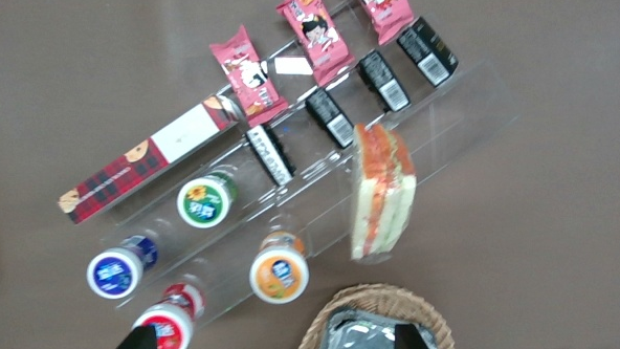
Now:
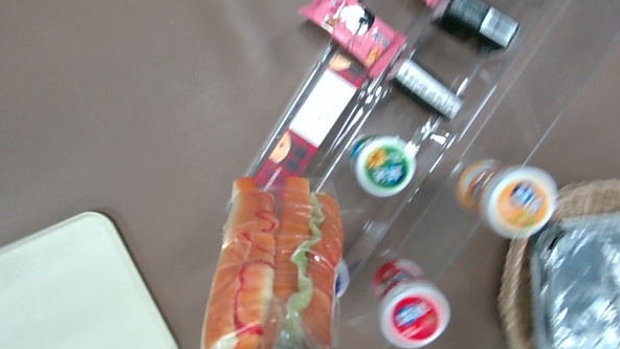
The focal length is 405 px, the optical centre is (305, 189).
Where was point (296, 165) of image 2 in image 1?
[145, 170]
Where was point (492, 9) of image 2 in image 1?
[341, 117]
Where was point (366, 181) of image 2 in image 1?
[181, 207]
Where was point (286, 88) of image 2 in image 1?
[183, 103]
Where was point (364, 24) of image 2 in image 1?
[257, 80]
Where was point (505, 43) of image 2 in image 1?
[343, 145]
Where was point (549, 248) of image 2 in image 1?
[335, 328]
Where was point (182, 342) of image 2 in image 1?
out of view
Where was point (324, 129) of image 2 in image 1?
[180, 151]
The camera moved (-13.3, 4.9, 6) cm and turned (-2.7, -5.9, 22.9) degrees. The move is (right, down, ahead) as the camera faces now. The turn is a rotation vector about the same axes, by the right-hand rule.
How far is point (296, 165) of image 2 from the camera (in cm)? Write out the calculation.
In image 1: (145, 170)
Lens distortion: small
With the camera's turn undone = (145, 170) rotated by (2.7, 5.9, -22.9) degrees = (192, 206)
Disparity in x = 192 − 296 = -104 px
Pixels from centre = 192 − 305 = -113 px
Depth = (focal length × move right − pixels from centre × move ahead) ÷ disparity = (405 × (-13.3) − (-113) × 6) ÷ (-104) = (-5386.5 − (-678)) ÷ (-104) = -4708.5 ÷ (-104) = 45.3 cm
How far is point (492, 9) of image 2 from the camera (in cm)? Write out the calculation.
In image 1: (341, 117)
Lens distortion: small
With the camera's turn undone = (341, 117) rotated by (2.7, 5.9, -22.9) degrees = (347, 80)
Disparity in x = 347 − 492 = -145 px
Pixels from centre = 347 − 305 = 42 px
Depth = (focal length × move right − pixels from centre × move ahead) ÷ disparity = (405 × (-13.3) − 42 × 6) ÷ (-145) = (-5386.5 − 252) ÷ (-145) = -5638.5 ÷ (-145) = 38.9 cm
